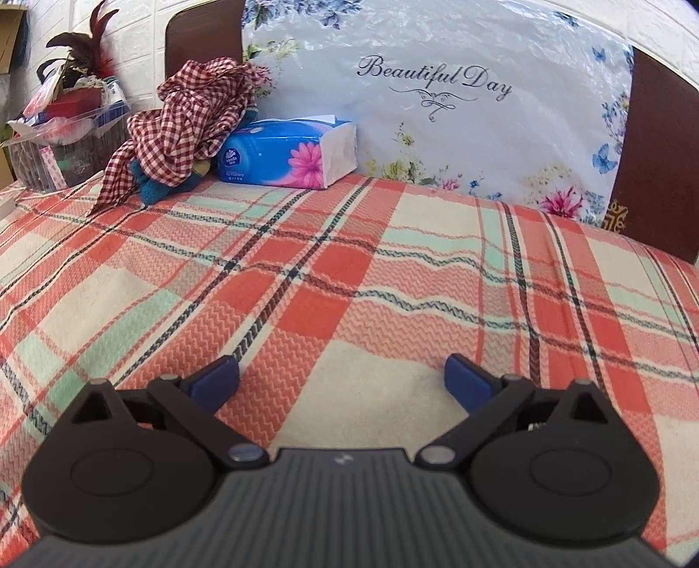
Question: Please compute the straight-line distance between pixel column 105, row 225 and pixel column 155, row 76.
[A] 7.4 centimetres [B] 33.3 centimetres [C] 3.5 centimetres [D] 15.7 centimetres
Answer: B

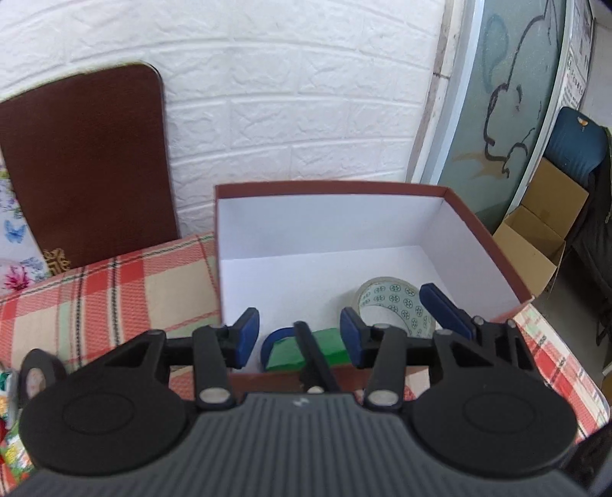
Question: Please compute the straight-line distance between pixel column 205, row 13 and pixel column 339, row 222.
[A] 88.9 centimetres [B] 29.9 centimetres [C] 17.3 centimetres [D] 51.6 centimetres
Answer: B

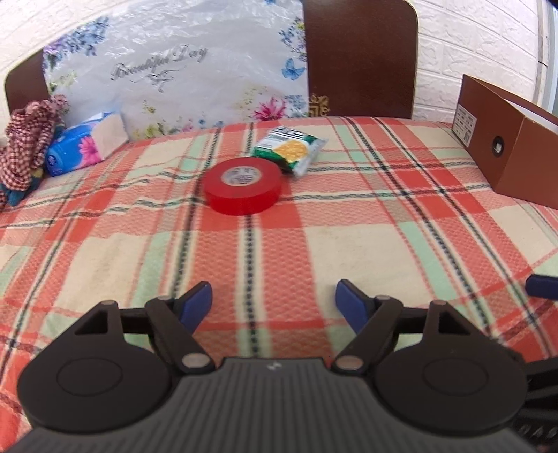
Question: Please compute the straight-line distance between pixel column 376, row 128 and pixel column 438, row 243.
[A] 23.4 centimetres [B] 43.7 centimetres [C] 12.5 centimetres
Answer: A

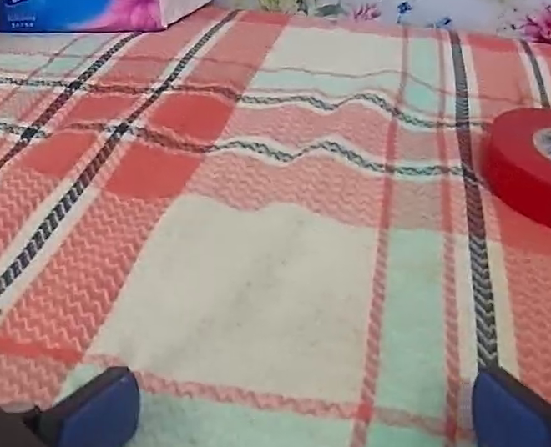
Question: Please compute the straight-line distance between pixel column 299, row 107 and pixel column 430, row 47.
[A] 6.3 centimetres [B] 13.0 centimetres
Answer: B

